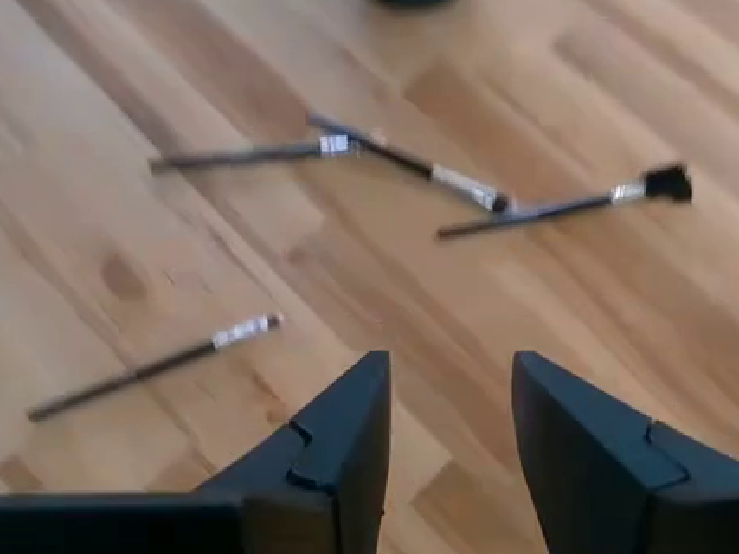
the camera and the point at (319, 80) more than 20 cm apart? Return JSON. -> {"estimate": true}
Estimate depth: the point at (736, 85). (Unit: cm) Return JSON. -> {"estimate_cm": 34}
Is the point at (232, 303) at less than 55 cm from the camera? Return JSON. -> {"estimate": true}
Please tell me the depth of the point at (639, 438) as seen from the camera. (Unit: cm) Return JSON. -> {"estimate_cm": 7}
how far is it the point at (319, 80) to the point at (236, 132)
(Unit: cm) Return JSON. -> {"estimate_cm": 6}
